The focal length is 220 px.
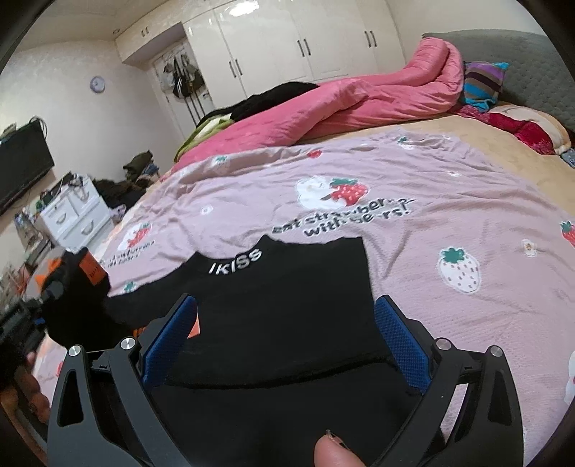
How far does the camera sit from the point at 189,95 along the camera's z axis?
247.3cm

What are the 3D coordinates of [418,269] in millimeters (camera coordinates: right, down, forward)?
(167, 42, 241)

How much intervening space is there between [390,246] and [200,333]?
0.924ft

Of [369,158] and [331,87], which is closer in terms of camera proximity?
[369,158]

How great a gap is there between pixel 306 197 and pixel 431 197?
249 millimetres

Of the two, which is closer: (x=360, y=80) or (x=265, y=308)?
(x=265, y=308)

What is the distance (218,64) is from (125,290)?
2610 mm

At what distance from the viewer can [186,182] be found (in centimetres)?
65.2

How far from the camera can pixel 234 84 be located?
6.738 feet

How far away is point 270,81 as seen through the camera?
204.8 cm

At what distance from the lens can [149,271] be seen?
1.324 feet

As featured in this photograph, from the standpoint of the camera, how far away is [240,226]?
1.446 ft

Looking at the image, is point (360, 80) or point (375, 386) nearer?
point (375, 386)

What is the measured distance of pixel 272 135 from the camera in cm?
71.6

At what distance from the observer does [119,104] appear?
5.748 feet

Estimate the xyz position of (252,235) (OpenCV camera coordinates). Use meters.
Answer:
(-0.062, -0.003, 0.406)

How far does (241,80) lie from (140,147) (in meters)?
1.487
